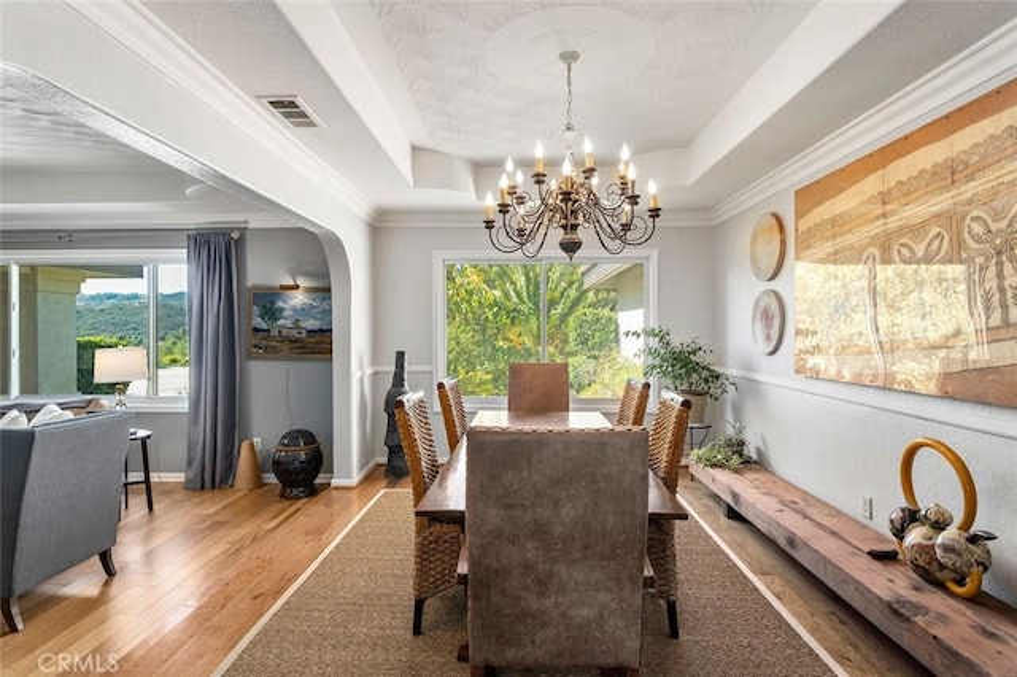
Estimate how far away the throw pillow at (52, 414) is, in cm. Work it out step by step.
Endpoints: (29, 424), (74, 415)
True size: about 25.5 cm
Apparent size = sqrt((74 - 29)^2 + (424 - 415)^2) = 46 px
Focal length: about 560 px
Depth = focal length * true size / apparent size = 560 * 25.5 / 46 = 310.4 cm
